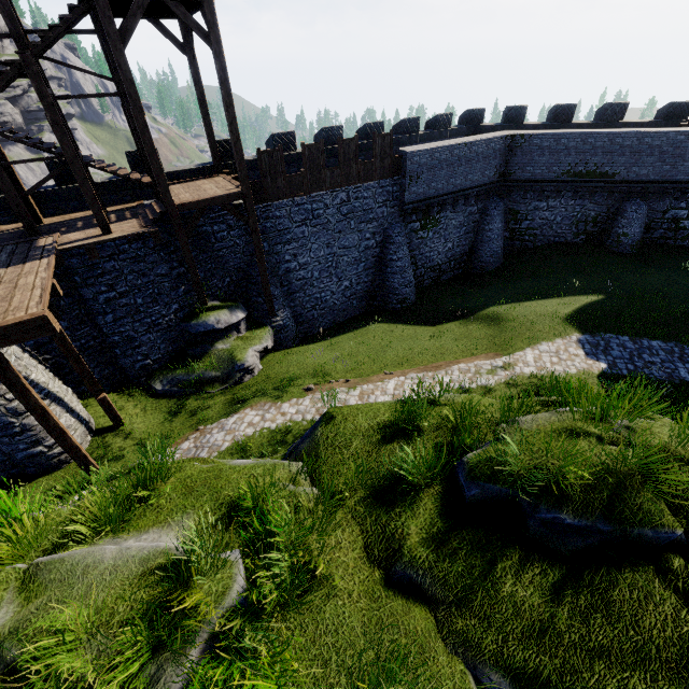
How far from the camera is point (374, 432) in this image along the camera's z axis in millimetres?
6445

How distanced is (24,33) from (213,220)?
726cm

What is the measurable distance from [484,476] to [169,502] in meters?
4.72

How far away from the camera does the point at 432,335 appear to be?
18938 mm

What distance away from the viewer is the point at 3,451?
1075 cm

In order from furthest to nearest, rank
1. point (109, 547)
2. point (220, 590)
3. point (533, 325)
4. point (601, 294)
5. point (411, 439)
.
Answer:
point (601, 294) → point (533, 325) → point (411, 439) → point (109, 547) → point (220, 590)

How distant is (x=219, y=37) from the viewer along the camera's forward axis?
11.1 meters

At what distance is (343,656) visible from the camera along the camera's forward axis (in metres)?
3.95

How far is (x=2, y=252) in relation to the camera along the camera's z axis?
11.5 meters

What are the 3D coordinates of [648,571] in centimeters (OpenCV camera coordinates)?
(363, 271, 412)

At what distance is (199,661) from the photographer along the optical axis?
12.2 feet

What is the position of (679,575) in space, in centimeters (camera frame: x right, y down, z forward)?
(393, 271, 404)

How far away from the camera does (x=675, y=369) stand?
44.8 feet

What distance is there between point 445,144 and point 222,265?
13.6 metres

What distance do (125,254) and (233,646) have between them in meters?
13.4

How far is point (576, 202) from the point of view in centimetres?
2270

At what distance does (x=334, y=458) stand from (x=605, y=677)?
416 centimetres

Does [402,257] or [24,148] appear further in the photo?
[24,148]

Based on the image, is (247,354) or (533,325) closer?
(247,354)

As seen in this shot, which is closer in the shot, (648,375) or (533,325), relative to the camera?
(648,375)

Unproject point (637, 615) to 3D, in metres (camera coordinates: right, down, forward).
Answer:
(3.34, 3.09, 3.93)

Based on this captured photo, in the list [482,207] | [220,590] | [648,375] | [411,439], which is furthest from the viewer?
[482,207]

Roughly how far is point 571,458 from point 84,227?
16946 millimetres
